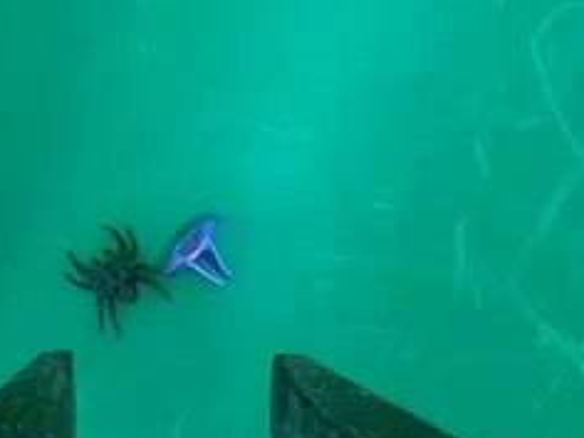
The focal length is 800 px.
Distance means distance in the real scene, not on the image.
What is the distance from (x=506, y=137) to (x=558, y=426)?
0.321 ft

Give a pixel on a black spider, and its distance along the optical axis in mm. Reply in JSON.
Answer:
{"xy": [110, 270], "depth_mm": 245}

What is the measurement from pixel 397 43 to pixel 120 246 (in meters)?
0.106

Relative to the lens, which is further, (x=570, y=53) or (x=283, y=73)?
(x=570, y=53)

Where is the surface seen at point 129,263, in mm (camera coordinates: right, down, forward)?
(-51, 14, 247)

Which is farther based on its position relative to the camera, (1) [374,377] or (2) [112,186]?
(1) [374,377]

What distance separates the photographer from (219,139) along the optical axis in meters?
0.252

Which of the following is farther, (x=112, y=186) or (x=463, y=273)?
(x=463, y=273)

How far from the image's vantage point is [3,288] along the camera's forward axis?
0.238 m

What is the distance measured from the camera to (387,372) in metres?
0.272

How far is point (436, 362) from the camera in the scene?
27.6cm

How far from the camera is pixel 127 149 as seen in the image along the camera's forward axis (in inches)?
9.63

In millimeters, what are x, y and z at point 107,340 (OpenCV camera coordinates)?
(-58, 38, 248)

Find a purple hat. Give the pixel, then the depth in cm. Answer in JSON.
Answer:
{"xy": [199, 251], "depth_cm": 24.7}

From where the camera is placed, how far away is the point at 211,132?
251 millimetres

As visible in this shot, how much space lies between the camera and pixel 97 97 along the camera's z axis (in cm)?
24.1

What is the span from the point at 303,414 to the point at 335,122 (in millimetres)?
176

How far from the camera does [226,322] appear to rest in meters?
0.257
